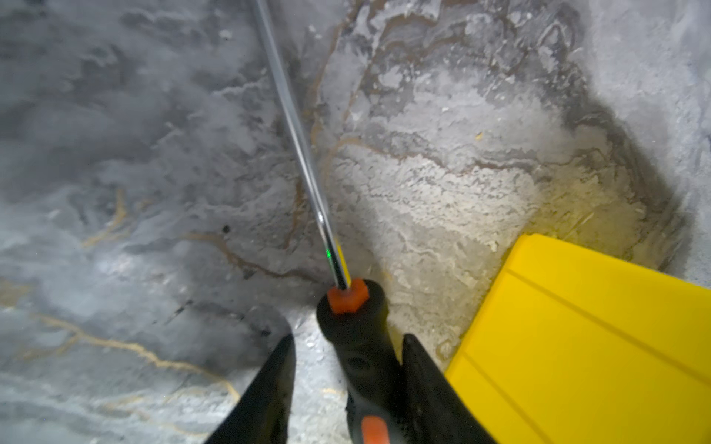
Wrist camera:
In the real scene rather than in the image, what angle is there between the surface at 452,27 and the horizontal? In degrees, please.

0

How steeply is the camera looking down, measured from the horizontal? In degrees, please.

66

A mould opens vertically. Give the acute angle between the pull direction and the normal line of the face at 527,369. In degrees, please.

88

